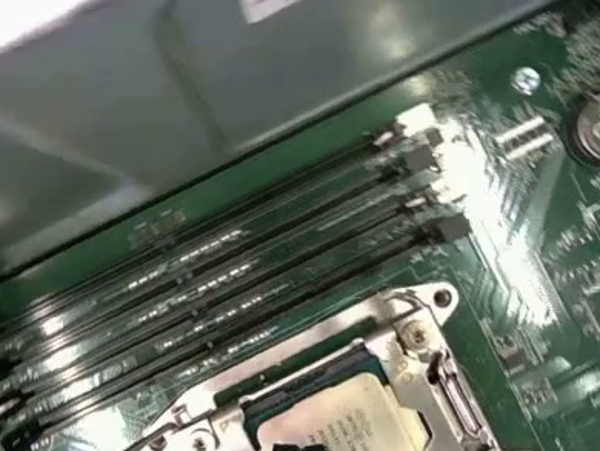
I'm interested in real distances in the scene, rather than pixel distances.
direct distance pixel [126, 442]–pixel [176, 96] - 11.9 cm
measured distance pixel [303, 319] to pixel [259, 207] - 3.5 cm
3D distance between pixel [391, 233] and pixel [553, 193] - 5.1 cm
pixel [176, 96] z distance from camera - 9.8 cm
